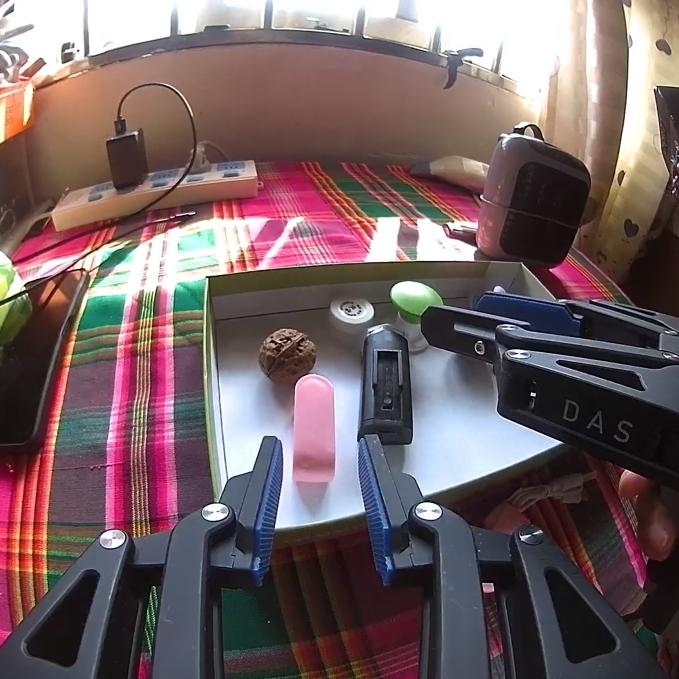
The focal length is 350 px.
what is distance between the black phone at x=35, y=355 and the power strip at x=224, y=181
~261 millimetres

Let me check the distance from the pink case at x=314, y=395 to the shallow white box at x=464, y=443.
~86 millimetres

Need to know the nearer one: the power strip or the pink case.
The pink case

need width of the pink case
~17 millimetres

